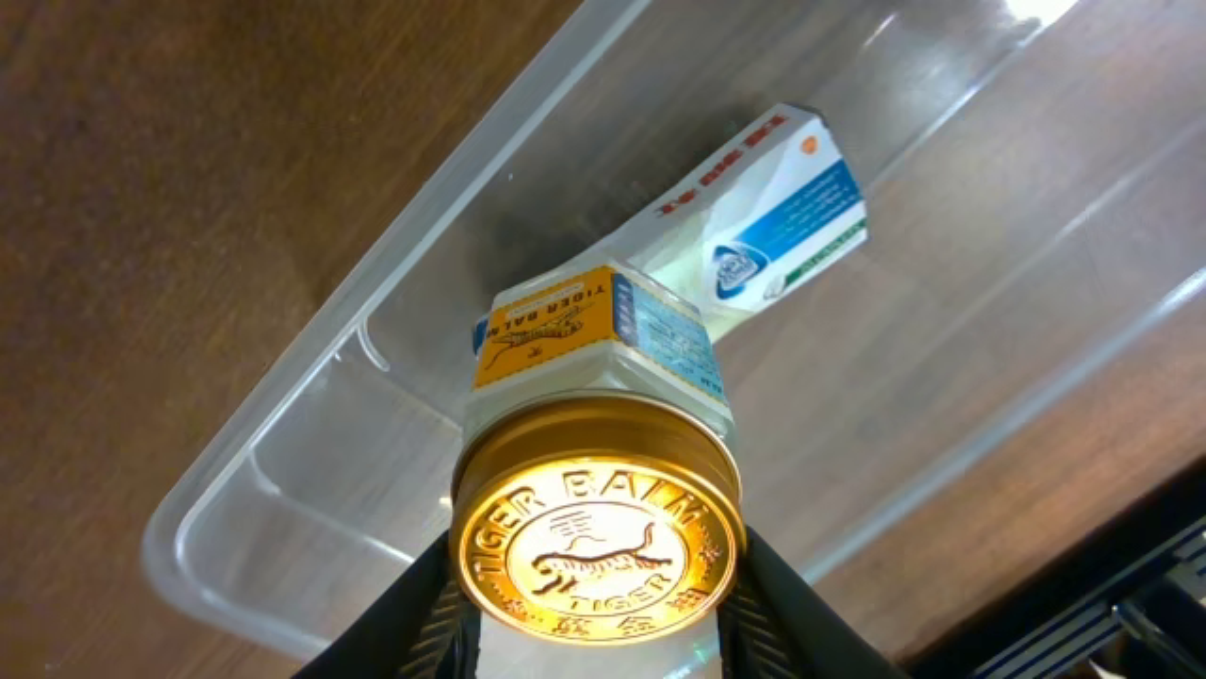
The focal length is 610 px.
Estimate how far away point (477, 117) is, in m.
0.19
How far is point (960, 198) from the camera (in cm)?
22.6
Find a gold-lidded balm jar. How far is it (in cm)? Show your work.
Pixel: (596, 544)
Edges: (464, 451), (728, 451)
Apparent size = 728 - 464 = 264 px
Physical size ≈ 3.6 cm
Depth = focal length * physical size / apparent size = 610 * 3.6 / 264 = 8.3 cm
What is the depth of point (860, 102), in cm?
20.2
